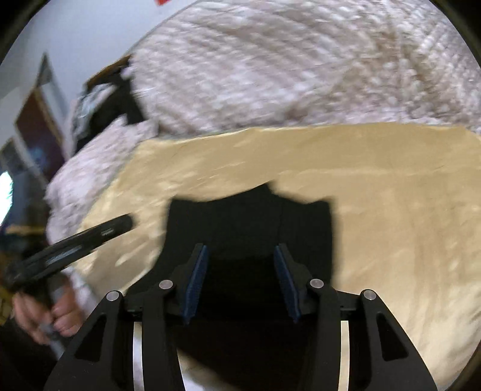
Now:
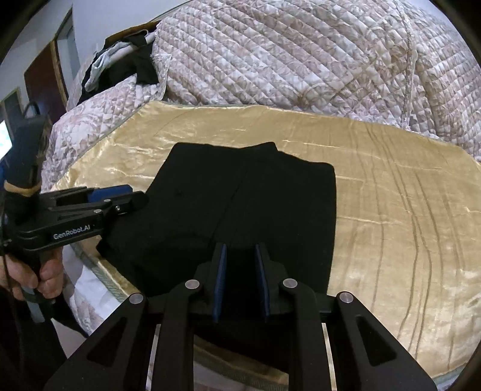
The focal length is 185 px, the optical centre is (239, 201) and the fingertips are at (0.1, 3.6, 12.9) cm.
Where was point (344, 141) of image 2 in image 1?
[342, 157]
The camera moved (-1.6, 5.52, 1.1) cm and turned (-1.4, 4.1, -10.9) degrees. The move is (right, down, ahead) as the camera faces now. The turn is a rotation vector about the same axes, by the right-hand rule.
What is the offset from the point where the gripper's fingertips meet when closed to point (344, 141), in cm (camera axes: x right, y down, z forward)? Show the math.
Same point in image 1: (342, 157)
Lens distortion: too large to triangulate
Depth ≈ 26.2 cm
Right of the camera ≈ 17.6 cm
Down from the camera ≈ -10.0 cm
Offset = (right, down, depth) − fingertips = (17.6, -10.0, 26.2) − (0.1, 3.6, 12.9) = (17.5, -13.6, 13.3) cm
If I closed now, would that point be between the fingertips? no
